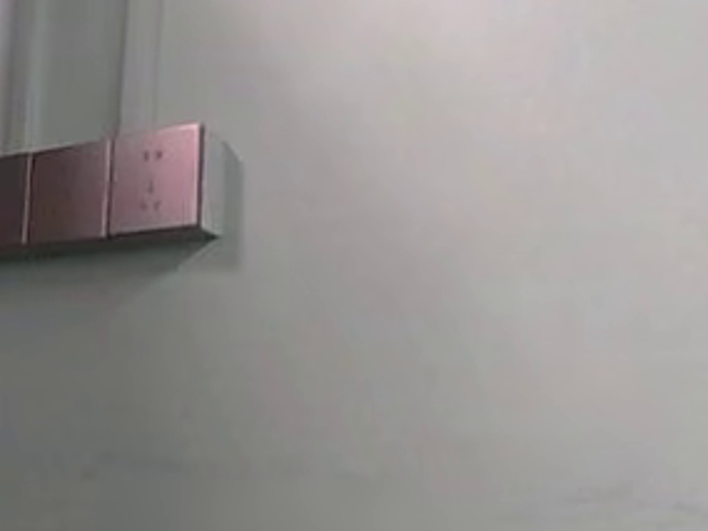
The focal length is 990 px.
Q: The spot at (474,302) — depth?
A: 27.7 in
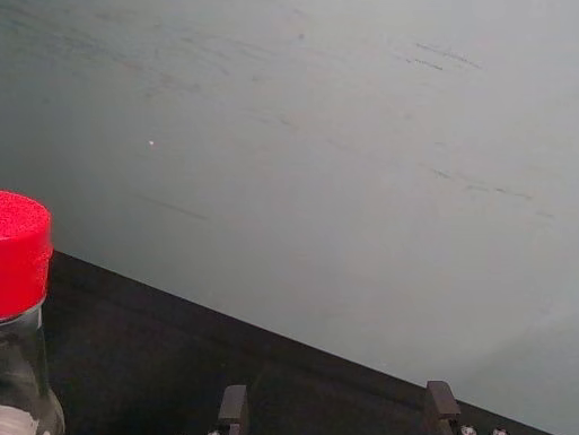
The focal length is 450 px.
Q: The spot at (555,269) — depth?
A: 23.9 in
